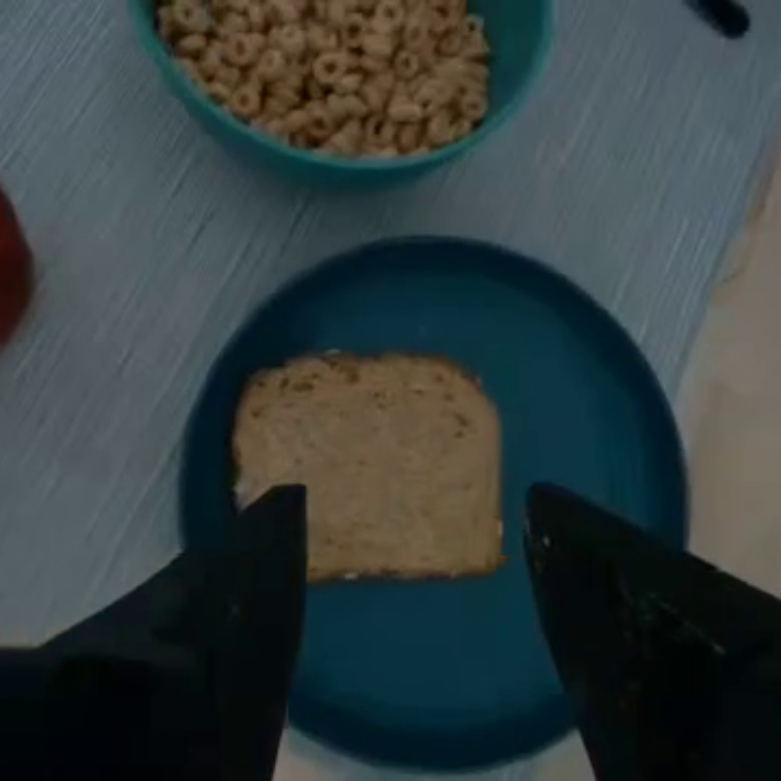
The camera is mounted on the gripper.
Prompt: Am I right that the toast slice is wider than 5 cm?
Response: yes

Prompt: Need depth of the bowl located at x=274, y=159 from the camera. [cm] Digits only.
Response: 24.3

